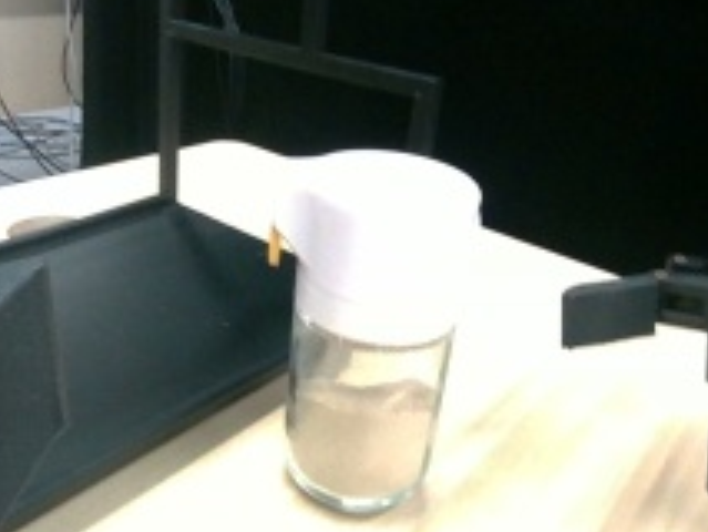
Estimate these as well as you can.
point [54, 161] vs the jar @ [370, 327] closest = jar @ [370, 327]
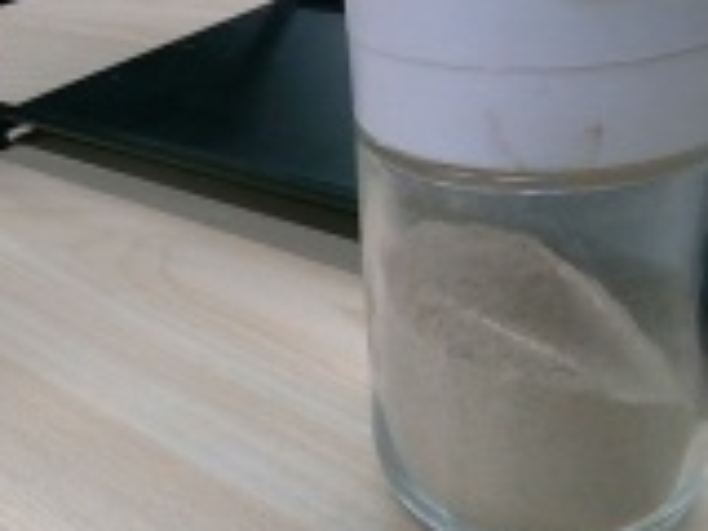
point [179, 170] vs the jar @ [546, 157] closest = jar @ [546, 157]
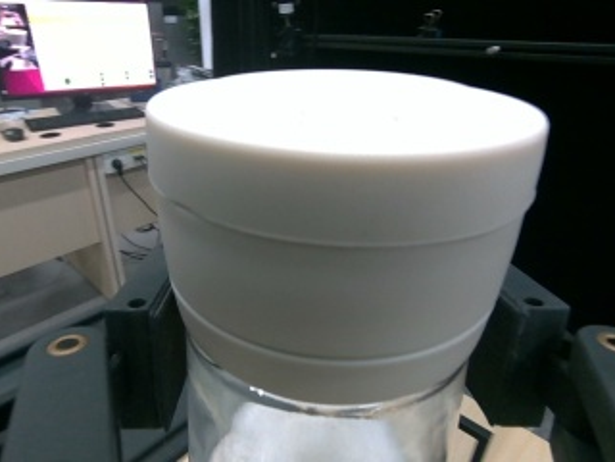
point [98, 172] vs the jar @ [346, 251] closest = jar @ [346, 251]
